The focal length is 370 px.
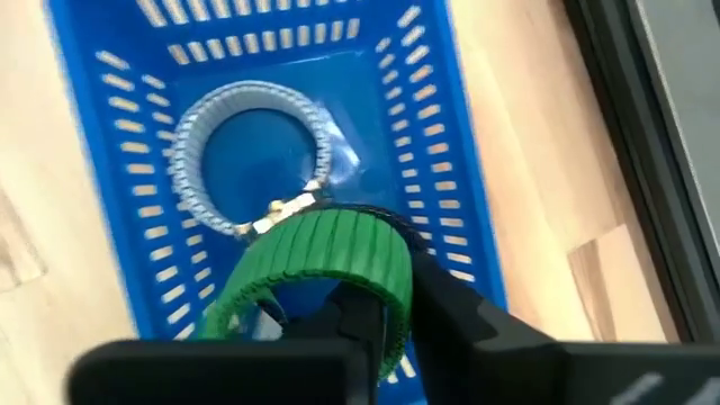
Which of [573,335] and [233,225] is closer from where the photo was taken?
[233,225]

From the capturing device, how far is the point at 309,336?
0.06 metres

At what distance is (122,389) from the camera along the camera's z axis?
37 mm

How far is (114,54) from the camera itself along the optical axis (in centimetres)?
11.1

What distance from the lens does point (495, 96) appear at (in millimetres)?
182

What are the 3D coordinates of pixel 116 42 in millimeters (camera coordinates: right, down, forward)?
(-76, -51, 112)

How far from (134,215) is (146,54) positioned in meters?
0.06

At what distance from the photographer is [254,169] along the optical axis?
0.525 ft

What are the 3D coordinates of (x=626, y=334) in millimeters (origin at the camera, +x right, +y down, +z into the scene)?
(148, 72, 201)

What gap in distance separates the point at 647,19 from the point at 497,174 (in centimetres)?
10.5

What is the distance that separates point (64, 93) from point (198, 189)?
71 mm

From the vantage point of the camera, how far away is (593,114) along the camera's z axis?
19.3 centimetres

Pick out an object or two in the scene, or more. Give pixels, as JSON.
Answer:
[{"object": "clear ring", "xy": [253, 158]}, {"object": "curved ribbed band", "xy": [336, 264]}]

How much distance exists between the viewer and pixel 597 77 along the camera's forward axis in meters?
0.19

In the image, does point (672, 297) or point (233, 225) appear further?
point (672, 297)

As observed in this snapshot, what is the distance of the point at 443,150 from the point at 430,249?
0.04 metres

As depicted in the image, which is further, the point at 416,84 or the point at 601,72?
the point at 601,72

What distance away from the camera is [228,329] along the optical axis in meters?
0.08
